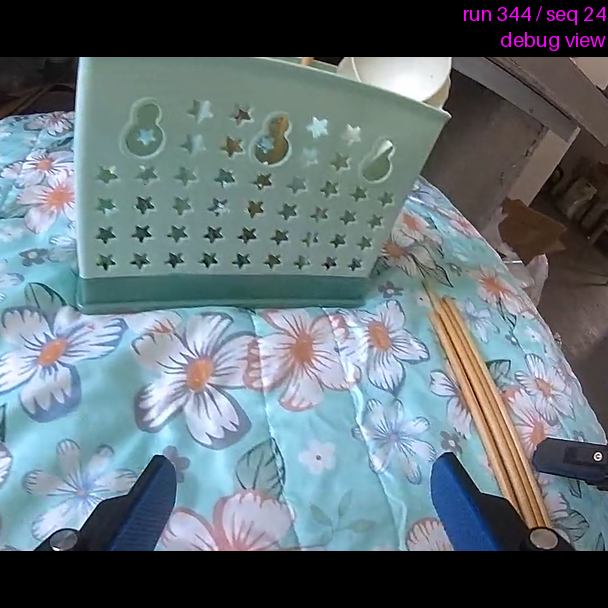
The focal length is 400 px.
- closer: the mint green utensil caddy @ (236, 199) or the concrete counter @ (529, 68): the mint green utensil caddy
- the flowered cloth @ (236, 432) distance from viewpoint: 18cm
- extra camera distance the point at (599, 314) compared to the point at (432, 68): 189cm
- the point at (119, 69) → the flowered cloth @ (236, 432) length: 17cm
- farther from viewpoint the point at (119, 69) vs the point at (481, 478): the point at (481, 478)
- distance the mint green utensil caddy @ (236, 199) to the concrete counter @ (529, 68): 46cm
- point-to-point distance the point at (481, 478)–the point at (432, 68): 24cm
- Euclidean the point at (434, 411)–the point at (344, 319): 8cm
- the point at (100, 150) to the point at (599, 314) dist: 278cm
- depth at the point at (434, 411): 23cm
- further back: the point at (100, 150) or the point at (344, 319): the point at (344, 319)
